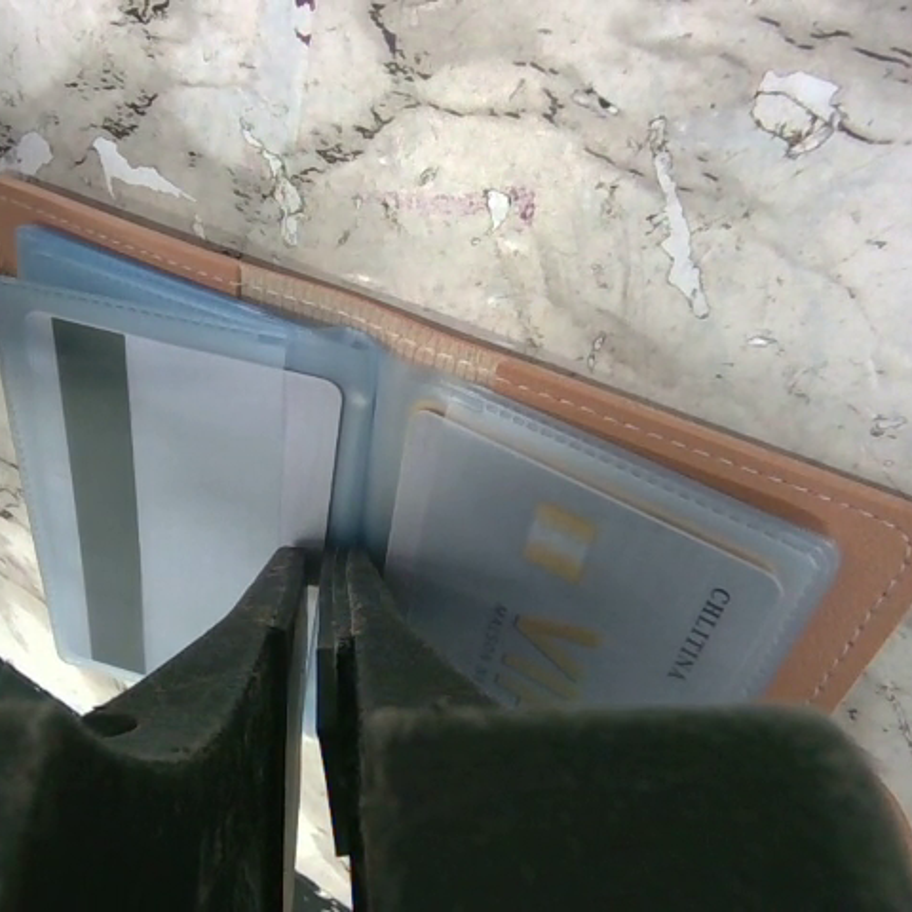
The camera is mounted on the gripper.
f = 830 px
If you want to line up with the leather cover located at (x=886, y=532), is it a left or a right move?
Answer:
right
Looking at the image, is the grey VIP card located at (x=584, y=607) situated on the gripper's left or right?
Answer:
right
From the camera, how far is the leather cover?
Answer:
100 mm
